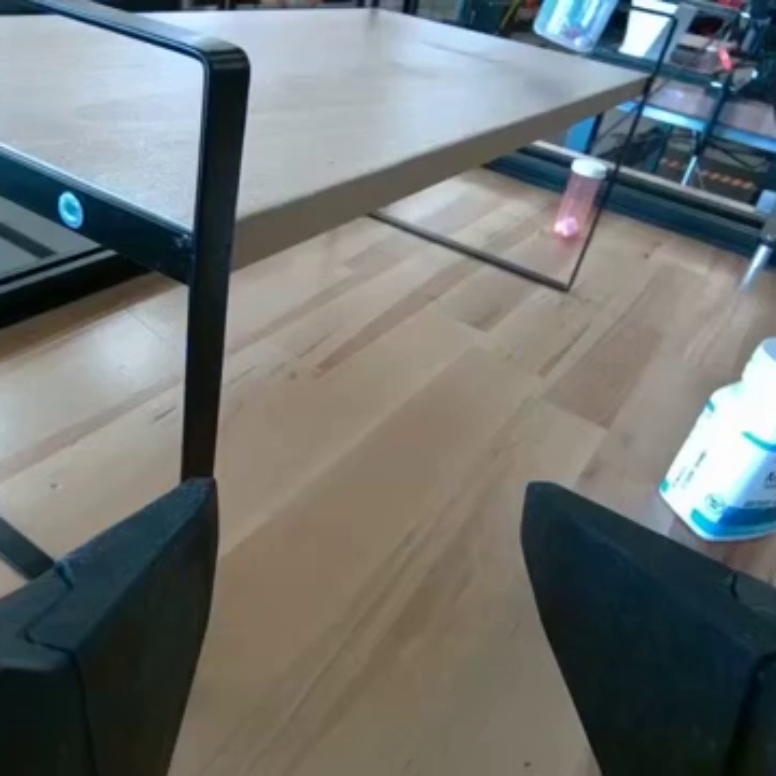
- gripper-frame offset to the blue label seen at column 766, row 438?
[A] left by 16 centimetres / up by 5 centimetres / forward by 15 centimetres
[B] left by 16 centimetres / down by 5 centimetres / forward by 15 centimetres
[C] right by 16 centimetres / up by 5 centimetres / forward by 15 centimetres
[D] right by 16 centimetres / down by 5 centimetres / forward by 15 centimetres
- [D]
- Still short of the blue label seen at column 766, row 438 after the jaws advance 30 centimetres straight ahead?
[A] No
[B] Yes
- [A]
